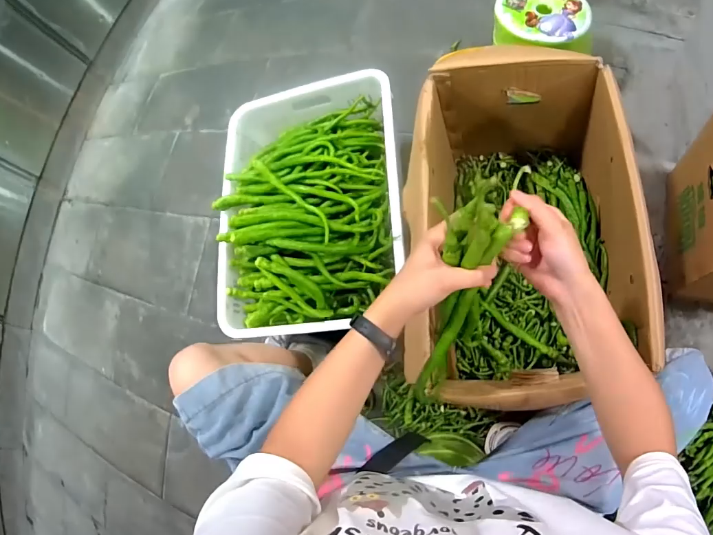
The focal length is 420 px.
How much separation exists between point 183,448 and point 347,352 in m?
1.013

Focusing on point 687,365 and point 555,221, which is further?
point 687,365

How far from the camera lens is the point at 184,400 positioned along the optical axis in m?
0.546

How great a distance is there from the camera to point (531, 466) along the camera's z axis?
49.8cm

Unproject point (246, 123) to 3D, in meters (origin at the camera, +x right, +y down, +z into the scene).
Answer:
(-0.269, -0.341, 0.949)

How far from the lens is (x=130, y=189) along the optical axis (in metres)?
1.407

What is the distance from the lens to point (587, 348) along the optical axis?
0.365m

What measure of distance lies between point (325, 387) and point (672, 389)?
0.445 metres

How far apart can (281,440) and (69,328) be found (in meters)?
1.455

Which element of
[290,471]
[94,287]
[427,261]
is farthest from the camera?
[94,287]

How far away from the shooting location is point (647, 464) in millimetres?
297

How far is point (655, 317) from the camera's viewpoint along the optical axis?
0.460 m

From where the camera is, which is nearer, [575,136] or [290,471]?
[290,471]

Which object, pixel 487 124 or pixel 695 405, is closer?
pixel 695 405

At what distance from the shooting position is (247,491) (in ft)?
1.069

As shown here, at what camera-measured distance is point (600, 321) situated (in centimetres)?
35.7

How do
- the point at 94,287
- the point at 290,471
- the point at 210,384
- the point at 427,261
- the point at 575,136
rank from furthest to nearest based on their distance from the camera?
the point at 94,287 > the point at 575,136 > the point at 210,384 > the point at 427,261 > the point at 290,471

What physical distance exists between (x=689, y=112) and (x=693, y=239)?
42.9cm

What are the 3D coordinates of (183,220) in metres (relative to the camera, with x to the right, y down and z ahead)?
(-0.562, -0.148, 1.282)

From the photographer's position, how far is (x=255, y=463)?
0.354 m

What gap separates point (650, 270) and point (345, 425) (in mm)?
443

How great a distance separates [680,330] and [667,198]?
0.316 m

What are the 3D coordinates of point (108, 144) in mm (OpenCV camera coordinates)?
(-1092, -516, 1552)
